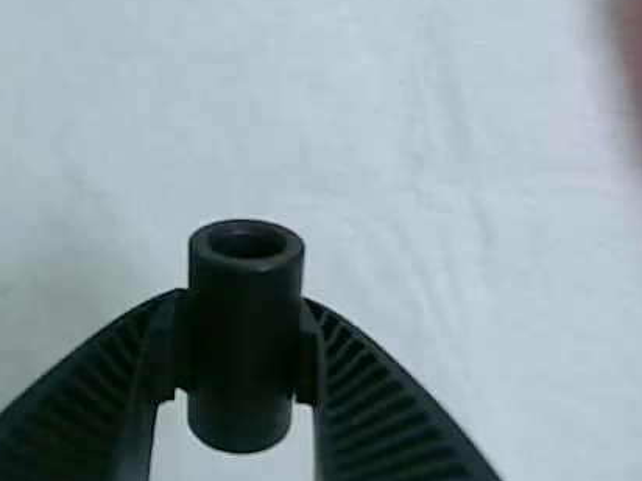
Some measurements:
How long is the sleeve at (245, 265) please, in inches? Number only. 1.7
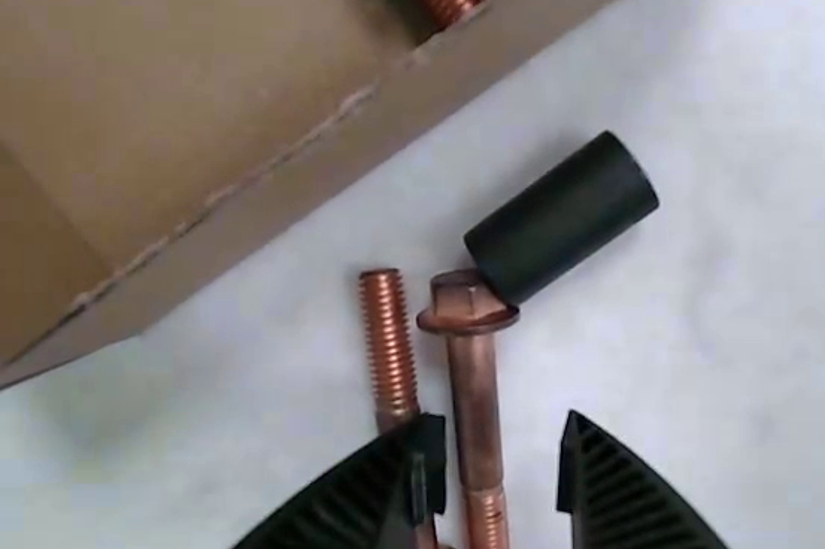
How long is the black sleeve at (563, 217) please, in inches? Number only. 1.4
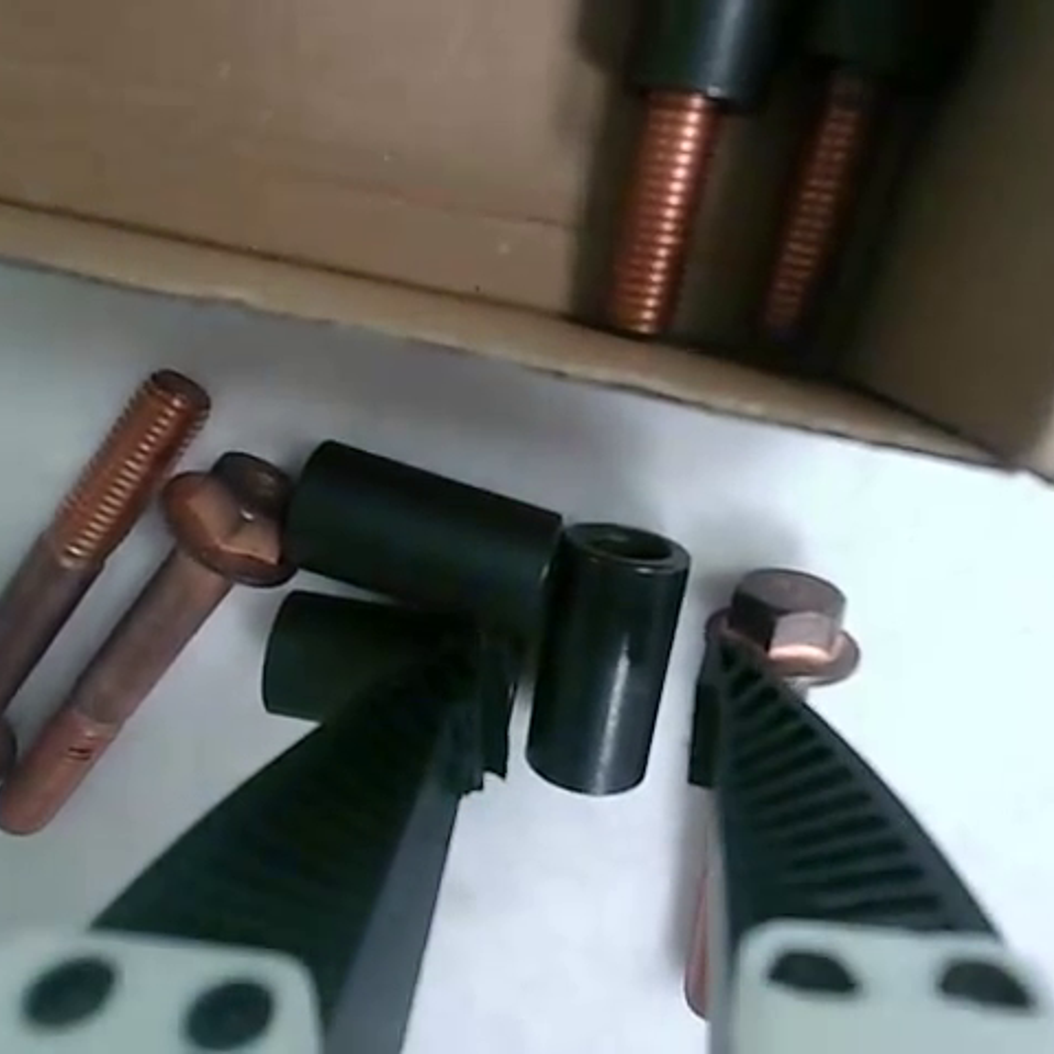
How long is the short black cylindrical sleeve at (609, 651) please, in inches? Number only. 1.4
